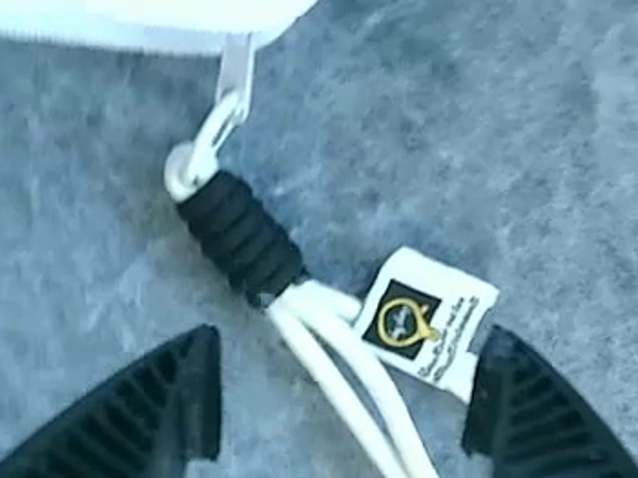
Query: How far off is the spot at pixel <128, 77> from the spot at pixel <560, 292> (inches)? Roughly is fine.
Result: 5 in
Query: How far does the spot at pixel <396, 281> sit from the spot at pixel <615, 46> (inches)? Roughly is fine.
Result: 3 in
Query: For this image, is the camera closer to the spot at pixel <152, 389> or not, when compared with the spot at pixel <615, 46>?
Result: Yes
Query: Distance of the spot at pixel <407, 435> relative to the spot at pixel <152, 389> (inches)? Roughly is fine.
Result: 4 in
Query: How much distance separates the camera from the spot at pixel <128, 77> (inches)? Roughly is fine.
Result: 7 in
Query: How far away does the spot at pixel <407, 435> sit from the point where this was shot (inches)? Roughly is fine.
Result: 8 in
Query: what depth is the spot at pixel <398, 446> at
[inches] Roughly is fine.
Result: 8 in
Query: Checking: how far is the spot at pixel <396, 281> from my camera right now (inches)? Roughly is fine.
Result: 8 in
